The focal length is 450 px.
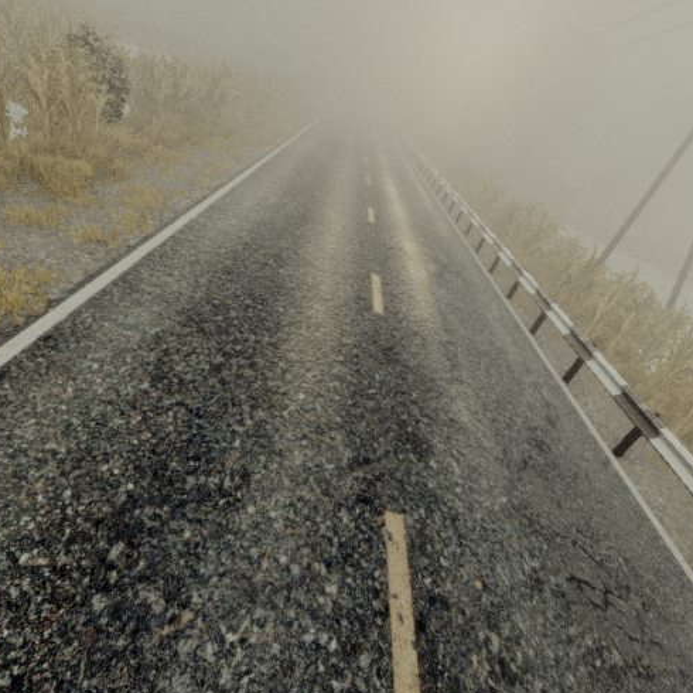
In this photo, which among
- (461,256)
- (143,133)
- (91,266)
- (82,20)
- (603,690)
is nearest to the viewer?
(603,690)

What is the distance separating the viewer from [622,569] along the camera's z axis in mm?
4456

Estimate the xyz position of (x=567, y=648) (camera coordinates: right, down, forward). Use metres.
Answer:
(1.69, 2.31, 3.39)

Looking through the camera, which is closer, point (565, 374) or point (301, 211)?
point (565, 374)

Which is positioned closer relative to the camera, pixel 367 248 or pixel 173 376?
pixel 173 376

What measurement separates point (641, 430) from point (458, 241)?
406 inches

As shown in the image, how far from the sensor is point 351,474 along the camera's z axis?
4.09 metres

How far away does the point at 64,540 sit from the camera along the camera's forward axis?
9.08 ft

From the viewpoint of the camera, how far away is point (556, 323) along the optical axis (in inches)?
356

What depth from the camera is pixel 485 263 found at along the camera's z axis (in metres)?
14.7

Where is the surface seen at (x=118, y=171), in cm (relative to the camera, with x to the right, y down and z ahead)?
(-454, -346, 909)

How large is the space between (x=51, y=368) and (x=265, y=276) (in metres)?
3.63

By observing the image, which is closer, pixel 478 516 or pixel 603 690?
pixel 603 690

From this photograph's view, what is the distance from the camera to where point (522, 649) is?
3.24 metres

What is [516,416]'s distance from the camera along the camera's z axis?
20.6 feet

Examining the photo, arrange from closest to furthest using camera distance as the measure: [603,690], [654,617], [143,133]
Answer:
[603,690]
[654,617]
[143,133]

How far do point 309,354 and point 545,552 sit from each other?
3277mm

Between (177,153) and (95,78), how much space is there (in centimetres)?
245

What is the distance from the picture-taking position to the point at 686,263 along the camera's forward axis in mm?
18305

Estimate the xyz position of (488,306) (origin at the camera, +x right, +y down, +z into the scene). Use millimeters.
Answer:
(3212, -903, 10288)

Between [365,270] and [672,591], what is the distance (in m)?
6.64

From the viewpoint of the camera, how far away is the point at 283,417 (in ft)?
14.5
